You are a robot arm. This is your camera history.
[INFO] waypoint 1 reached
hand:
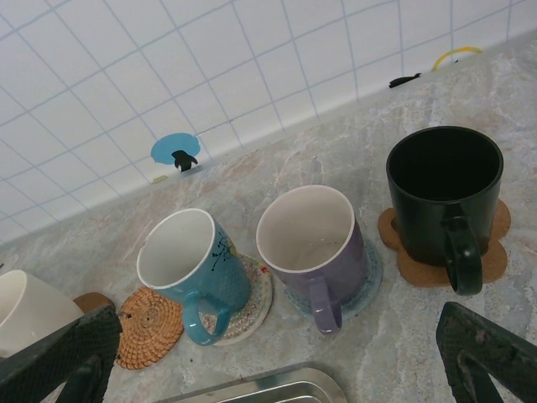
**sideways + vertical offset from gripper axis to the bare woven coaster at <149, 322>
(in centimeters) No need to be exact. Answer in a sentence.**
Slide 15 centimeters left and 22 centimeters down.

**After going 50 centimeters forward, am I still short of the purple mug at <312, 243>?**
nope

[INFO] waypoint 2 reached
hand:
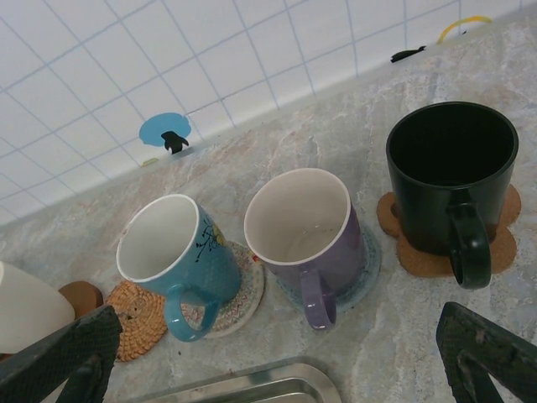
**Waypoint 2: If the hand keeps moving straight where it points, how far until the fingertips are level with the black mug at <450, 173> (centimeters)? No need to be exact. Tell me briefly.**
21 centimeters forward.

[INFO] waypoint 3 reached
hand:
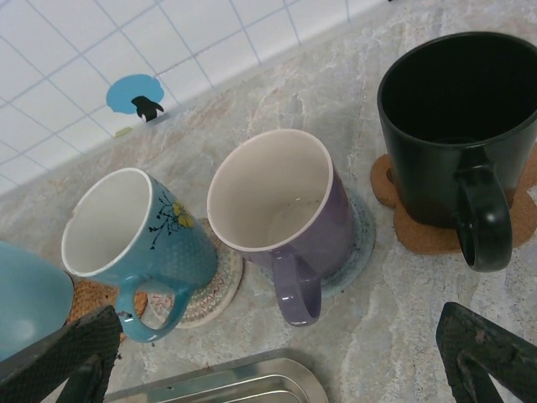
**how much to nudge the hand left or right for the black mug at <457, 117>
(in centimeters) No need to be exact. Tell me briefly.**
From here, 13 centimeters right.

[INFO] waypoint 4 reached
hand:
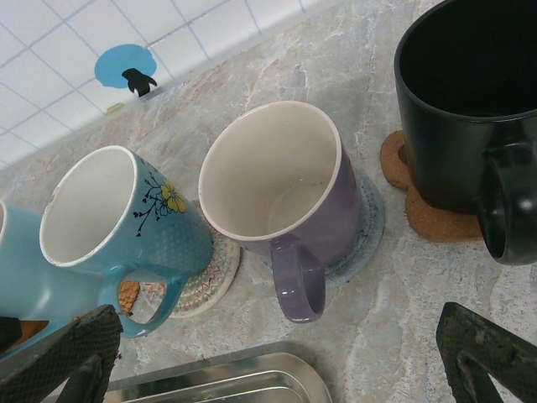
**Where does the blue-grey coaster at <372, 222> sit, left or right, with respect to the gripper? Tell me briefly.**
Right.

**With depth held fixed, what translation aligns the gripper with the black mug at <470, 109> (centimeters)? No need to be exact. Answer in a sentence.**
Shift it 13 centimeters right and 3 centimeters up.

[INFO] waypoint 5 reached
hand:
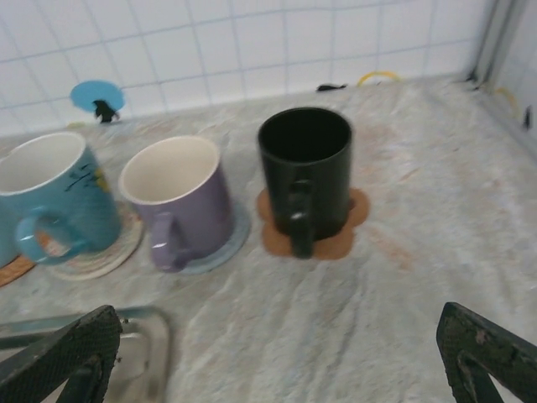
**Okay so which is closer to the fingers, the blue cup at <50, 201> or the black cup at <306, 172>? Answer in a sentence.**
The black cup is nearest.

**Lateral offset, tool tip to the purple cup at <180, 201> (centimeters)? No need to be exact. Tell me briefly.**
For the purple cup at <180, 201>: 7 centimeters left.

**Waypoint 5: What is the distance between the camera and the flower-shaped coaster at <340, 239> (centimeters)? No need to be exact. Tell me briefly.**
About 31 centimeters.

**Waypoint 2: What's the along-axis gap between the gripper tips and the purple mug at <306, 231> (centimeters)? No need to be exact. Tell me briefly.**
The purple mug at <306, 231>: 21 centimeters.

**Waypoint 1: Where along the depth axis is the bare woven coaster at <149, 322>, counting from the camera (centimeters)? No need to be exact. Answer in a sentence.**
The camera is 38 centimeters from the bare woven coaster at <149, 322>.

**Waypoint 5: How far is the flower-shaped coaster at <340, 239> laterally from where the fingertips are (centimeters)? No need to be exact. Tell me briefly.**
Best guess: 6 centimeters right.

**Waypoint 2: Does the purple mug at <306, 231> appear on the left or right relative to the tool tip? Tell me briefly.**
Right!

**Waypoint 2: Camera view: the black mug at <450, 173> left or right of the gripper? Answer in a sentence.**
That's right.

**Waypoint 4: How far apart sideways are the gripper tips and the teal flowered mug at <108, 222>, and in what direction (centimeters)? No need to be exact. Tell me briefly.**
Roughly 13 centimeters left.

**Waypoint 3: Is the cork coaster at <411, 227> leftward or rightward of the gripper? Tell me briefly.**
Right!

